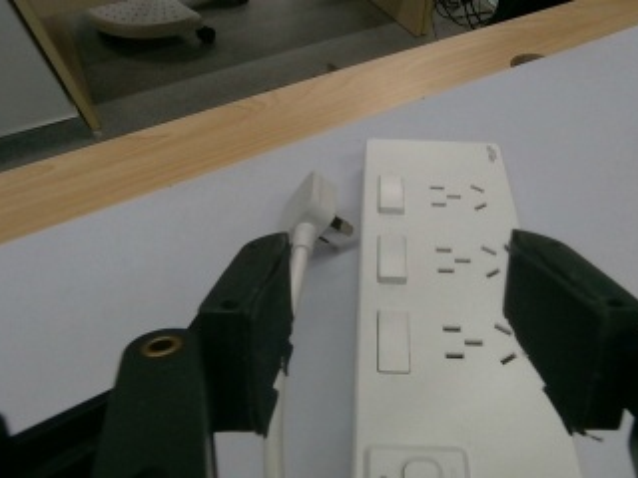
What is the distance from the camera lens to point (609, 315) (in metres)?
0.064

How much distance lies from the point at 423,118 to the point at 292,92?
12.7 cm

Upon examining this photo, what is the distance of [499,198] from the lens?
237 mm

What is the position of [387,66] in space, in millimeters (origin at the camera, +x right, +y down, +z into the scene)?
(65, -162, 403)

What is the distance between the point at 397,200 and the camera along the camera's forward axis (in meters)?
0.236

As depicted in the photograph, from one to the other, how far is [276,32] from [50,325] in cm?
170.6

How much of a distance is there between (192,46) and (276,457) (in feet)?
5.846

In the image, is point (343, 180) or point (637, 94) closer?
point (343, 180)

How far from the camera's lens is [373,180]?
251 millimetres

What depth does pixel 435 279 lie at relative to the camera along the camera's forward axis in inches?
8.14

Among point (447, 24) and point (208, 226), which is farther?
point (447, 24)

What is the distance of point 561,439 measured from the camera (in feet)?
0.527

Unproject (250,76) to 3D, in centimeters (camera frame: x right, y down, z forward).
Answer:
(-23.6, -56.8, 153.3)

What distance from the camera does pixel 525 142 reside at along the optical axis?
30.1 cm

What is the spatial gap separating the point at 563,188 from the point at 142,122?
137.7 cm

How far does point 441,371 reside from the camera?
0.179 meters

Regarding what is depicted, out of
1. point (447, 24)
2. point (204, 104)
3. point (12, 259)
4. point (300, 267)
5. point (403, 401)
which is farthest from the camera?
point (447, 24)

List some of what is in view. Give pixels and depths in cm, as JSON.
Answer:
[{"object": "power strip", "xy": [449, 339], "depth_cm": 18.8}]
